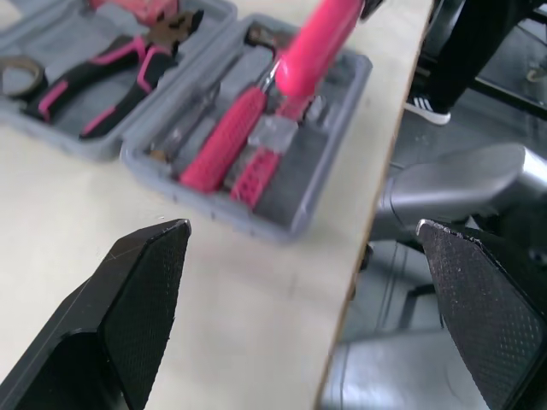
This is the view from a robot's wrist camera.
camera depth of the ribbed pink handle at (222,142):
22 cm
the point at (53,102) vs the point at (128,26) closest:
The point at (53,102)
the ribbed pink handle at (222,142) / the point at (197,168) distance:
3 cm
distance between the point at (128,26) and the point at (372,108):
21 cm
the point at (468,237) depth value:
8 cm
